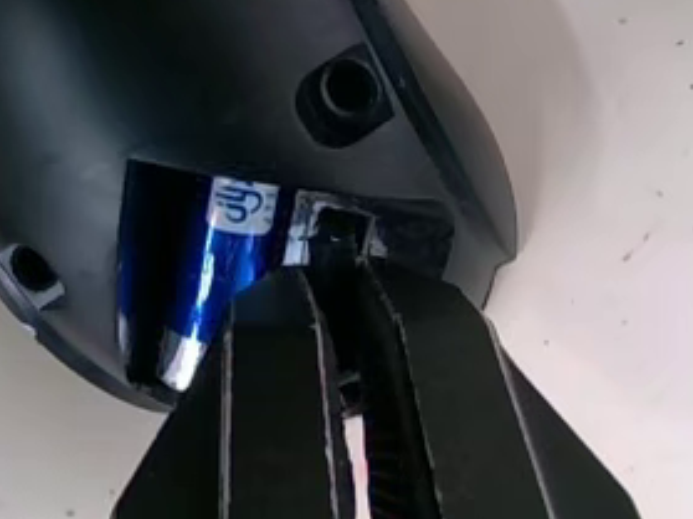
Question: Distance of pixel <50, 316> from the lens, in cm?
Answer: roughly 10.9 cm

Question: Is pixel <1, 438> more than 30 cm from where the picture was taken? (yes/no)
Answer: no

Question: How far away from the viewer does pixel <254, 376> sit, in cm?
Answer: roughly 7.8 cm

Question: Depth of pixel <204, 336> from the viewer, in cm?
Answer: roughly 11.4 cm

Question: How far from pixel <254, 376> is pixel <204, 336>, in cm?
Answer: roughly 3.7 cm

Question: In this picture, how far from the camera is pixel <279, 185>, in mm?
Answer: roughly 99 mm

